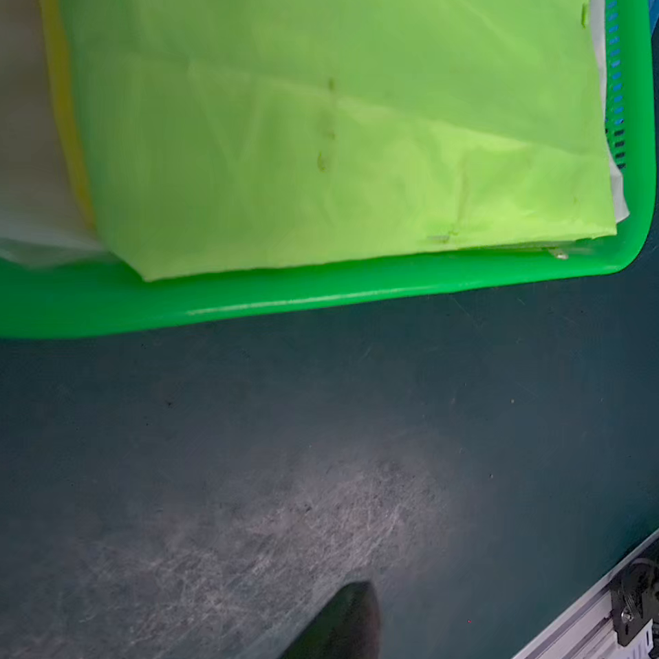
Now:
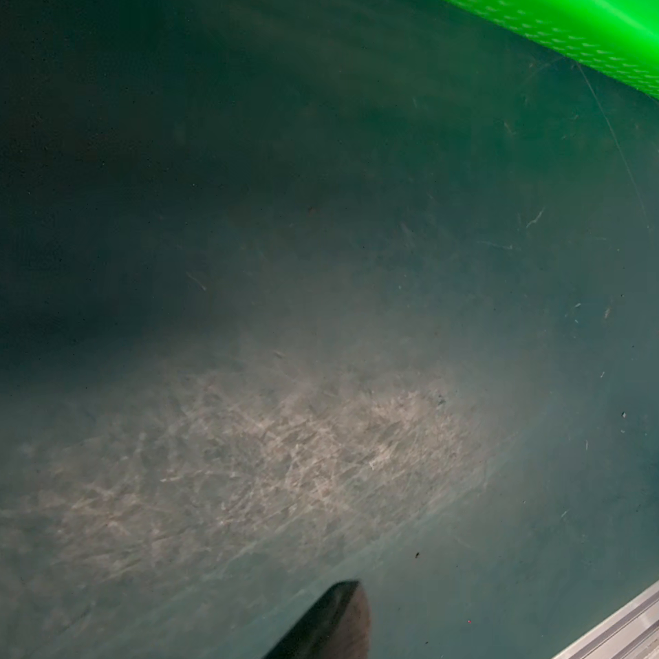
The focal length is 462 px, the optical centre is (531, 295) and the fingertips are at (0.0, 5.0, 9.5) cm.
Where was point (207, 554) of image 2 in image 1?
out of view
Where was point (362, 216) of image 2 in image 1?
[212, 396]
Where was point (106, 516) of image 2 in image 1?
[39, 656]
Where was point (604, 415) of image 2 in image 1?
[473, 480]
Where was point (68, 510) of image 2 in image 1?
[10, 658]
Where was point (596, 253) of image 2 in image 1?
[431, 360]
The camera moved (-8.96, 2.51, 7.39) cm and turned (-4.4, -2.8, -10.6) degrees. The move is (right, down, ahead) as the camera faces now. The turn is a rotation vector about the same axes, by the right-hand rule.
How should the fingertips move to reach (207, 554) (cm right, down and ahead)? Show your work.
In image 1: out of view, so can't triangulate
Depth ≈ 14.9 cm
Right of the camera ≈ -10.5 cm
Down from the camera ≈ 7.8 cm
From the fingertips = (right, down, depth) - fingertips = (-10.5, 7.8, 14.9) - (0.0, 5.0, 9.5) = (-10.5, 2.8, 5.4) cm
Between the fingers? no
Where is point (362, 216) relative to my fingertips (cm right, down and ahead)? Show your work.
In image 1: (212, 396)
Lens distortion: small
With the camera's turn undone = (212, 396) rotated by (4.4, 2.8, 10.6) degrees = (238, 301)
Parallax in x = 238 - 362 = -124 px
Pixels from centre = 238 - 531 = -293 px
Depth = (focal length * move right - pixels from centre * move ahead) / parallax = (462 * (-8.96) - (-293) * 7.39) / (-124) = (-4139.52 - (-2165.27)) / (-124) = -1974.25 / (-124) = 15.9 cm
Right of the camera = (x - centre x) * depth / focal length = (362 - 531) * 15.9 / 462 = -5.8 cm
Down from the camera = (y - centre y) * depth / focal length = (216 - 295) * 15.9 / 462 = -2.7 cm
From the fingertips = (right, down, depth) - fingertips = (-5.8, -2.7, 15.9) - (0.0, 5.0, 9.5) = (-5.8, -7.7, 6.4) cm
Between the fingers? no
